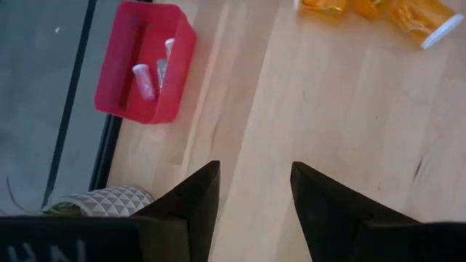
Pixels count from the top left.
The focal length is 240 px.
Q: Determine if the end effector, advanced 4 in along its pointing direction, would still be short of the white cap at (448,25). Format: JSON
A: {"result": true}
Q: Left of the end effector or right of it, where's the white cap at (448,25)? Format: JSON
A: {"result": "right"}
